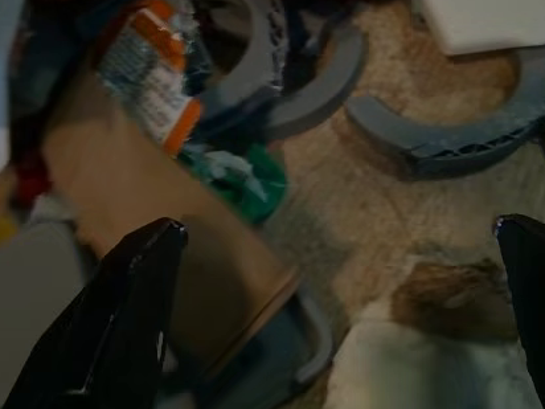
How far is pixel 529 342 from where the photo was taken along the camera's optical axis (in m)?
0.096

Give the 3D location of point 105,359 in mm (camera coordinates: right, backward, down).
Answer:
(-22, -73, 20)

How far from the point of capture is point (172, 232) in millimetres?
105

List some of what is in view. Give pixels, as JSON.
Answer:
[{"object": "crumpled white wad", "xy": [431, 400]}]

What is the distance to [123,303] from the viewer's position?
81 millimetres

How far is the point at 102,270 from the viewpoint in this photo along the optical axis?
90mm

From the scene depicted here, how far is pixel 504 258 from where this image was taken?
4.39 inches

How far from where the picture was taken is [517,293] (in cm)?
10.4

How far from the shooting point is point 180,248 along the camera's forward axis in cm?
11.4

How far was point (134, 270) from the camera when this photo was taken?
87 mm
